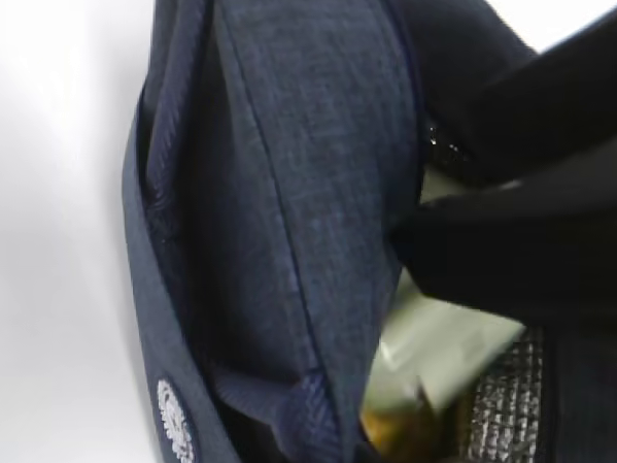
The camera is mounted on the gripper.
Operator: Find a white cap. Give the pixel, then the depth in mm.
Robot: No white cap visible
